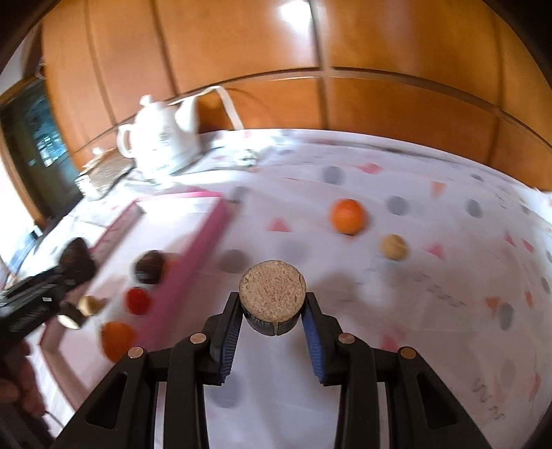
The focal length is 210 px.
> So how far away from us is the small tan fruit at (393, 247) in this picture (mm)? Write "absent" for anything that's not in the picture.
~182 mm
> Where in the image do you see a red tomato, and how far from the camera (in mm)? Write "absent" for anything that's not in the picture.
(138, 301), 169 mm
> Depth comparison between the point at (379, 314) and the point at (357, 220): which is farther?
The point at (357, 220)
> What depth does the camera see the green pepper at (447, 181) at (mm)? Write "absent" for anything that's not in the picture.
absent
